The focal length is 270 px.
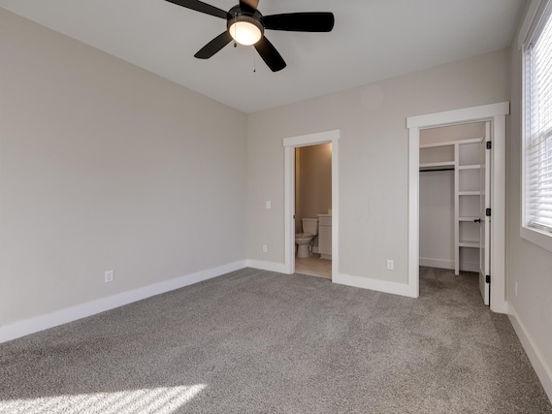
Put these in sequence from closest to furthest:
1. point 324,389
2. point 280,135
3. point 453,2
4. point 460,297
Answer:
point 324,389 → point 453,2 → point 460,297 → point 280,135

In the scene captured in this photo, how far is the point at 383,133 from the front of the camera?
3176 mm

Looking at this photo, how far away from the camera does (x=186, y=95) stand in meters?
3.54

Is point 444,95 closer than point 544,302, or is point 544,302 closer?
point 544,302

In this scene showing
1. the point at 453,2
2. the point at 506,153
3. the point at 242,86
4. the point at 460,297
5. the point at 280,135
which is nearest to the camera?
the point at 453,2

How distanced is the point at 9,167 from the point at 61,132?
1.60 ft

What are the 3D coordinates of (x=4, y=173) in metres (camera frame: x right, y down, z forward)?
(-2.14, -0.27, 2.20)

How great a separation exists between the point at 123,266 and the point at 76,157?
3.89 ft

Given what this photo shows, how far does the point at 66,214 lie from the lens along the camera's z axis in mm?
2516

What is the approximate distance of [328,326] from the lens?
7.68 ft

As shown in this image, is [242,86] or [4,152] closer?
[4,152]

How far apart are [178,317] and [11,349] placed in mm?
1162

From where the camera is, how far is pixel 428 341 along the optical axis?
2.03 metres

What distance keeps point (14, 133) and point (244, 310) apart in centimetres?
248

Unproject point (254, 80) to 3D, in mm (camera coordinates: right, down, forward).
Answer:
(-255, -1551, 3282)

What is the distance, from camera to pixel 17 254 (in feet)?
7.44

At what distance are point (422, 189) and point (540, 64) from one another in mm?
2813

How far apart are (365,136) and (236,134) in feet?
6.71

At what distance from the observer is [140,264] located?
3.09 metres

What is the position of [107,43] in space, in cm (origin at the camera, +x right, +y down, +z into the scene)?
(-160, -156, 261)

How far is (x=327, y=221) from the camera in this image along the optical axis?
4.91 meters

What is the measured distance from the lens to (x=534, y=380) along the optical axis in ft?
5.10
